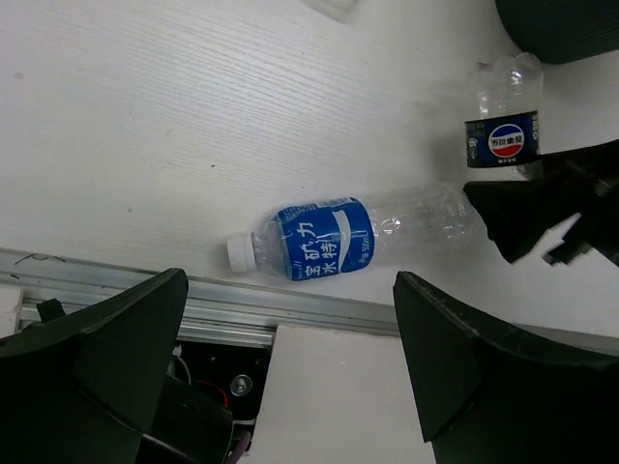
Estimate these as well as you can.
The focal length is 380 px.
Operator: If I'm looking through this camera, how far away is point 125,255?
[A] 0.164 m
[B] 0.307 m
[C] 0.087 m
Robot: [B]
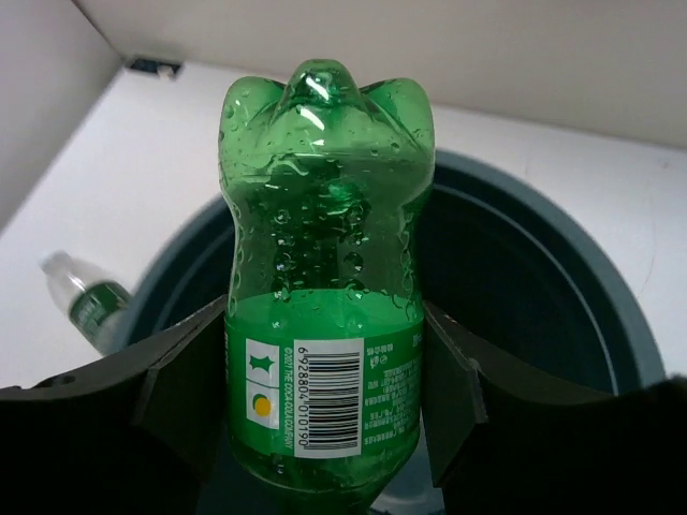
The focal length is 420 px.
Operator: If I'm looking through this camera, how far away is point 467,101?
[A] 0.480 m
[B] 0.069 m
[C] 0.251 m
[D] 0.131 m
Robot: [A]
